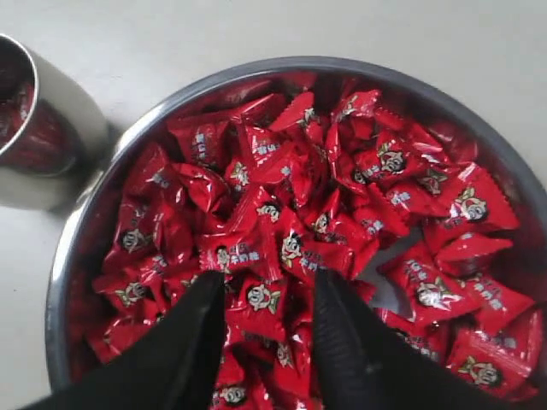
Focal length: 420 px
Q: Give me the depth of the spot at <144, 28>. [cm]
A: 27.4 centimetres
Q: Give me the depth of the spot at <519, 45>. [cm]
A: 24.6 centimetres
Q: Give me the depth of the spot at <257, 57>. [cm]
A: 26.1 centimetres
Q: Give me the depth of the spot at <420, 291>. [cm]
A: 20.2 centimetres
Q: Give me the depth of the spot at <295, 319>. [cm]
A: 19.7 centimetres
